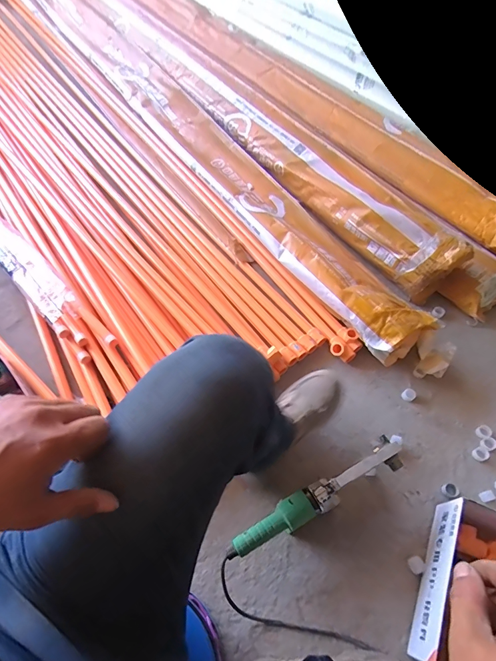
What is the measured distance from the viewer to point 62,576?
32.3 centimetres

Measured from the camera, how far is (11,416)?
0.28 m

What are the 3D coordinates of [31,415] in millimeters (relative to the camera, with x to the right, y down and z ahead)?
(-168, 67, 281)

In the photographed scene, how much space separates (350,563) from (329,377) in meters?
0.36

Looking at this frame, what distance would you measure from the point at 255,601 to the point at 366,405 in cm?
47.8

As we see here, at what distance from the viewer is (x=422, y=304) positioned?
107.5 cm

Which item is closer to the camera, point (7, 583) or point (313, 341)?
point (7, 583)

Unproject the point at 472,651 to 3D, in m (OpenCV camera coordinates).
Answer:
(0.142, 0.204, 0.229)

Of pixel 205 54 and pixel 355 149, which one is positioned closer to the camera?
pixel 355 149

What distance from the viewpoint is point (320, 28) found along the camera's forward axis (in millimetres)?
1861

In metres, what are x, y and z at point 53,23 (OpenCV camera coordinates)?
(-1.030, -1.607, 2.051)

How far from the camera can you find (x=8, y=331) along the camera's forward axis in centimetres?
99.2

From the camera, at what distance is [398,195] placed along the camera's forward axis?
1.10 m

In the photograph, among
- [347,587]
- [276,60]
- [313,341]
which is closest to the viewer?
[347,587]

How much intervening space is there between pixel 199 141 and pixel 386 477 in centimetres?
128.0

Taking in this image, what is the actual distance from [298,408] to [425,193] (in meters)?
0.87

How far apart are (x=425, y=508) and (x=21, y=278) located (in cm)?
112.5

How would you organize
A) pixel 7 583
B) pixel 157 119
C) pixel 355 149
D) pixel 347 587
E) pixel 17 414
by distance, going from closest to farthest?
pixel 17 414
pixel 7 583
pixel 347 587
pixel 355 149
pixel 157 119

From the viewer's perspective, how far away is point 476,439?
852mm

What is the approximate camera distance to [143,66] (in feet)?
5.48

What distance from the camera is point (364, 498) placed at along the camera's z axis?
753 millimetres

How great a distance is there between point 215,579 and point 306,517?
8.58 inches
